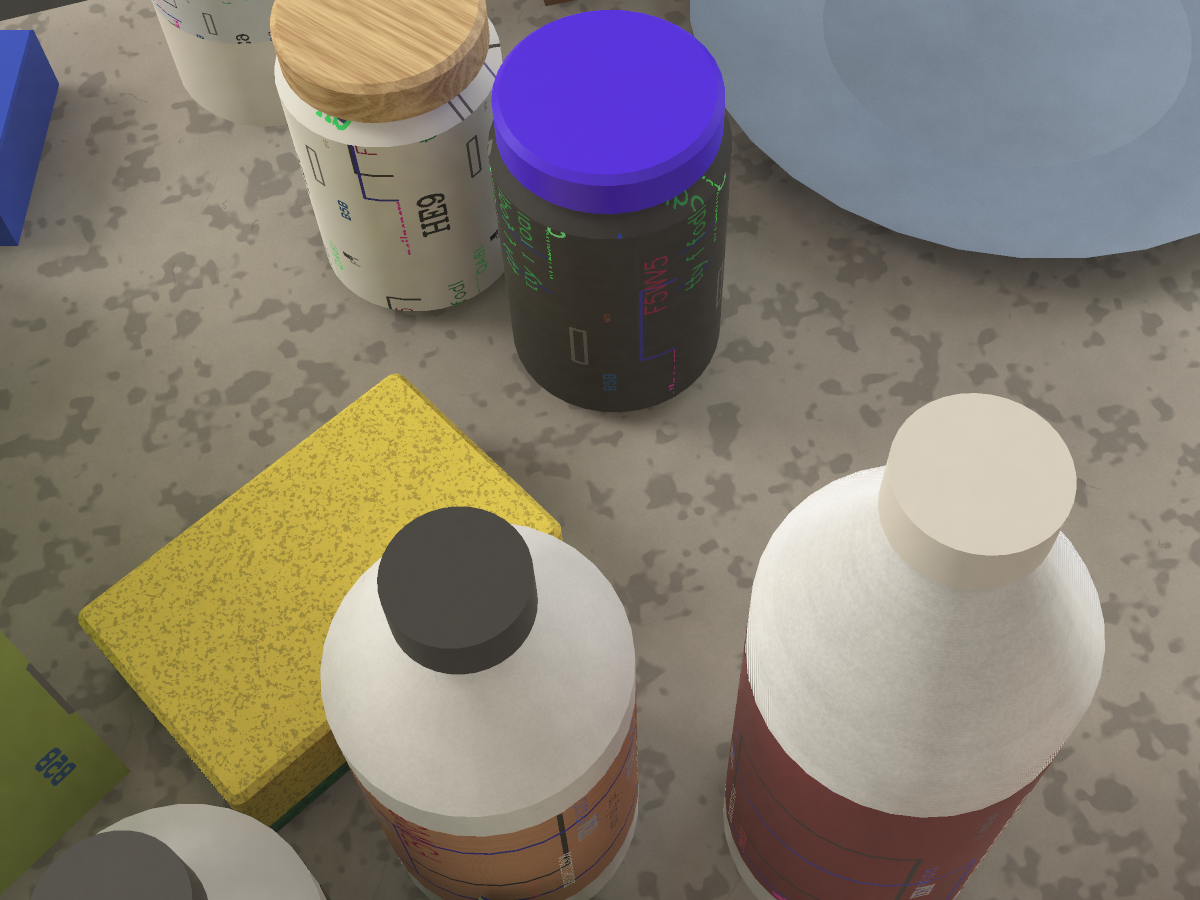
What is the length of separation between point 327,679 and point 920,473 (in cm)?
14.3

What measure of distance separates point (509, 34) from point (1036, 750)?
0.36m

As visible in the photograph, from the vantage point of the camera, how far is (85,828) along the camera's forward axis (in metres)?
0.42

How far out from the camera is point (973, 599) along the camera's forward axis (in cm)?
25.8

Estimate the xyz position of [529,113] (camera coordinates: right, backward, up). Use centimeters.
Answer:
(-1.8, -39.1, 8.6)

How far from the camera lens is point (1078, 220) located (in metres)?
0.49

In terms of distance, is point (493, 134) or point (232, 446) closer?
point (493, 134)

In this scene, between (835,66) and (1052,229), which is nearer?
(1052,229)

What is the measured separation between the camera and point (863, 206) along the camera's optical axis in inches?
19.42

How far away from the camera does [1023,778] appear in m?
0.29

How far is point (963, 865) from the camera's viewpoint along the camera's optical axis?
0.34m

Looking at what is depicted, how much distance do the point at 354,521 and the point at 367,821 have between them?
8.1 cm

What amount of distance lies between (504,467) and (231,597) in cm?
9.6

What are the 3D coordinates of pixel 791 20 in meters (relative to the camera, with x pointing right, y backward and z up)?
(0.068, -0.547, 0.153)

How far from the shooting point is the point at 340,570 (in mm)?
415

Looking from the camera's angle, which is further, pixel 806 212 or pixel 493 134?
pixel 806 212

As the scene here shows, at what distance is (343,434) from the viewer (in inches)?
17.17
